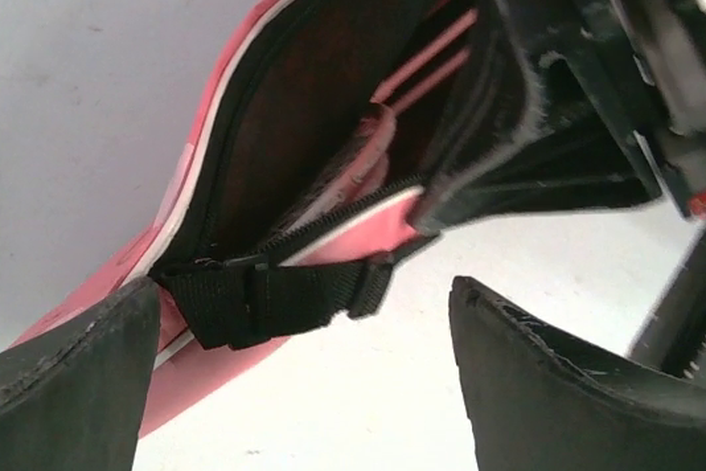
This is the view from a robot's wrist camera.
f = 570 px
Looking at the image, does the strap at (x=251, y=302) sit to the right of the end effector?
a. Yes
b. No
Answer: b
